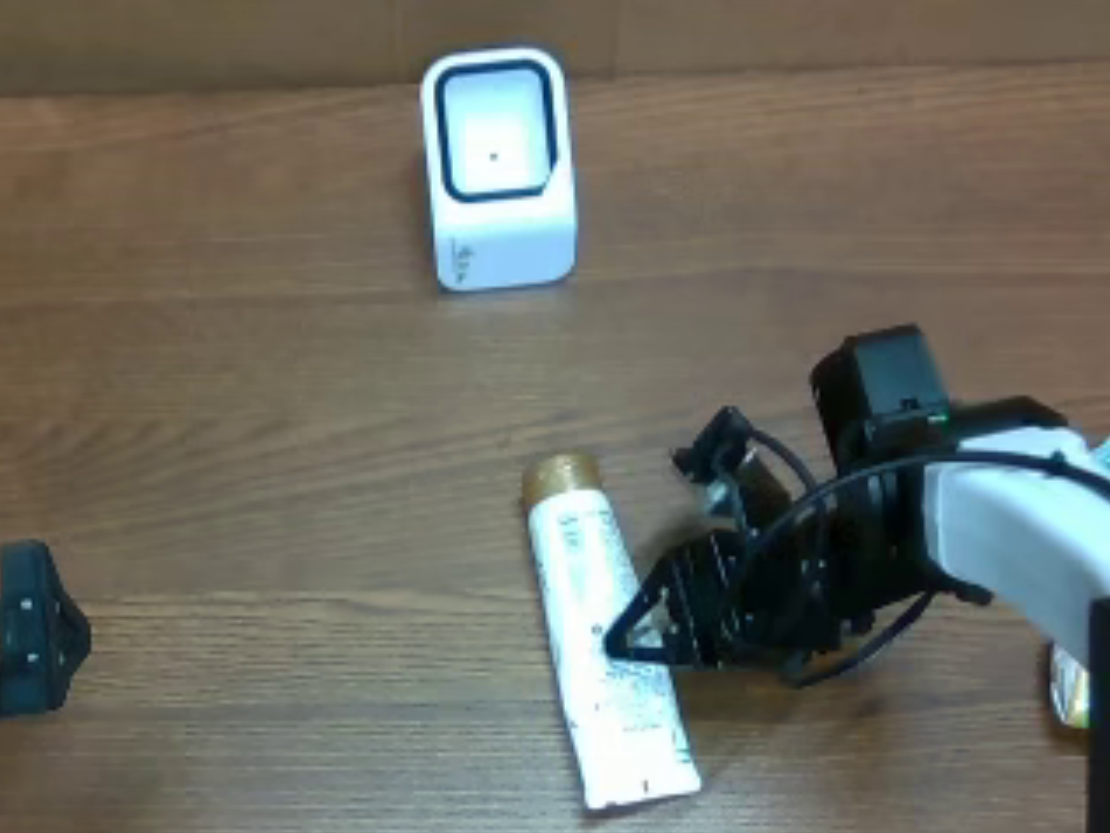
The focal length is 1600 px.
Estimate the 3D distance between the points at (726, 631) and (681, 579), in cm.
4.0
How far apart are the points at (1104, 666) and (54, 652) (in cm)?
37.3
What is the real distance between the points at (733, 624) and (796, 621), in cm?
3.6
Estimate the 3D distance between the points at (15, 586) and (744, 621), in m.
0.377
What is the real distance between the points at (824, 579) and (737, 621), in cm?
4.8
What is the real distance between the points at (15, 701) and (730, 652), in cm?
37.2
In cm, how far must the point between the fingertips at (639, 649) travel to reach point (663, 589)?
6.7
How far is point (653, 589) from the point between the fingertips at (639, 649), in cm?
6.7
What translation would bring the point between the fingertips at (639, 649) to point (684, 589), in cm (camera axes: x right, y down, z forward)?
1.2, -3.2, -8.2
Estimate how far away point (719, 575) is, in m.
0.814
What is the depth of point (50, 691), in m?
0.609
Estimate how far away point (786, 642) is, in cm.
83.5
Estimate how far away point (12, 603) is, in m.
0.614
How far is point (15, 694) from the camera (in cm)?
61.2
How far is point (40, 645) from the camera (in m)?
0.610
